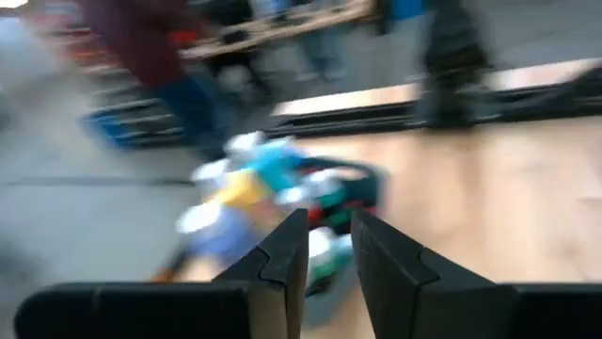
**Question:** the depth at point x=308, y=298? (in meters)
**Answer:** 0.283 meters

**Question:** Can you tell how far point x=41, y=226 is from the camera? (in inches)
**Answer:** 103.1 inches

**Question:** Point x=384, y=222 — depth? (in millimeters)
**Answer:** 91 millimeters

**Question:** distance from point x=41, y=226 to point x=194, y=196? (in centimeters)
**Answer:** 156.9 centimeters

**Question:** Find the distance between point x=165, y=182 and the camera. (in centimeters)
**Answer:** 251.1 centimeters

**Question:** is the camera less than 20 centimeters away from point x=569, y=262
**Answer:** No

